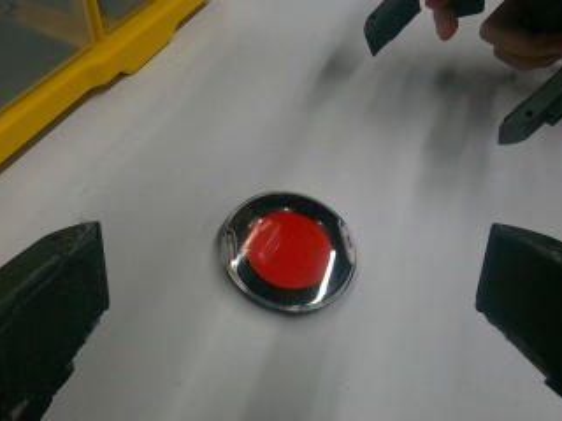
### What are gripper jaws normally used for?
Grasping and holding objects

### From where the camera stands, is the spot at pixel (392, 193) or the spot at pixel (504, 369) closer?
Going with the spot at pixel (504, 369).

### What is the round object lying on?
A whitish flat surface

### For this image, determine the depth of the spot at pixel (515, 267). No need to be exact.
About 81 mm from the camera.

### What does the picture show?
A shiny round black object with a red centre lies on a whitish surface between two dark gripper jaws, with a yellow-framed object at the top left and part of a hand near dark pointed pieces at the top right.

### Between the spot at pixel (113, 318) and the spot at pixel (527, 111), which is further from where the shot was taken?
The spot at pixel (527, 111), it's more distant.

